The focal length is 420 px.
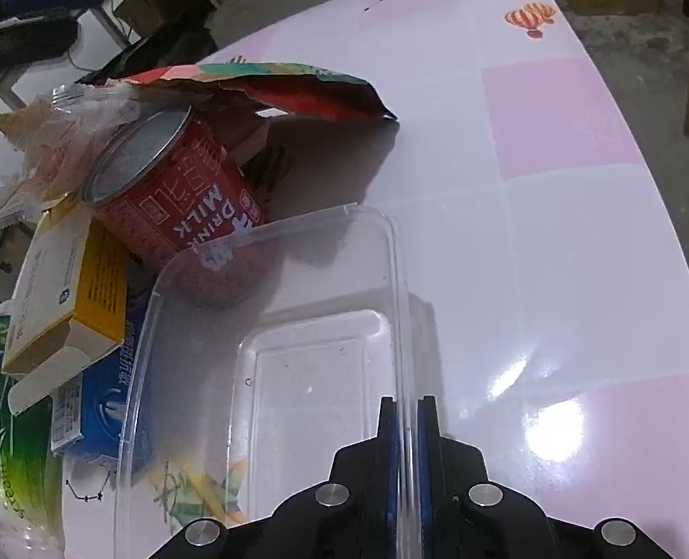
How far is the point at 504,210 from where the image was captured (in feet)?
0.555

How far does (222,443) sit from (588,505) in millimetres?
147

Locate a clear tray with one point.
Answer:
(278,353)

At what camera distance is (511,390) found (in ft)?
0.432

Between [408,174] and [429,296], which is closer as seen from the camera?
[429,296]

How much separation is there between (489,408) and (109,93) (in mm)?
201

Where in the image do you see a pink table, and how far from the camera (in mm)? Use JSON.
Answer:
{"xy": [574, 243], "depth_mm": 148}

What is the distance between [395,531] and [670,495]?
0.094 m

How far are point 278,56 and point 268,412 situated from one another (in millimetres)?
320

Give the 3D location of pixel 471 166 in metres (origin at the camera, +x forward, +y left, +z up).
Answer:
(0.189, -0.058, 0.054)

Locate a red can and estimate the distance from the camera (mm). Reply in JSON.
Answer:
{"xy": [182, 201], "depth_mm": 160}

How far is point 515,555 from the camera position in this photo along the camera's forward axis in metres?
0.055

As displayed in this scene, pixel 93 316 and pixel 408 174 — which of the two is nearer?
pixel 93 316

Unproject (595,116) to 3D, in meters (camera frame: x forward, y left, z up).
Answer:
(0.175, -0.122, 0.085)

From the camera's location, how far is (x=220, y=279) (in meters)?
0.194

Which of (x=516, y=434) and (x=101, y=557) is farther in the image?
(x=101, y=557)

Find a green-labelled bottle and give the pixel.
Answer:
(6, 456)

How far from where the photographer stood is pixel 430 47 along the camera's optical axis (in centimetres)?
25.7

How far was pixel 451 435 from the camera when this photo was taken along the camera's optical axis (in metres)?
0.133

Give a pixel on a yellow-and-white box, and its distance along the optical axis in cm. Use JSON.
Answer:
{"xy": [65, 291], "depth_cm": 15.5}

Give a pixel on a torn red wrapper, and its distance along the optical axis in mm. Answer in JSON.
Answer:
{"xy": [292, 88], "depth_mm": 177}

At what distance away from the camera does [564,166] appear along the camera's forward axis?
16.8 centimetres

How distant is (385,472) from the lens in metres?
0.086
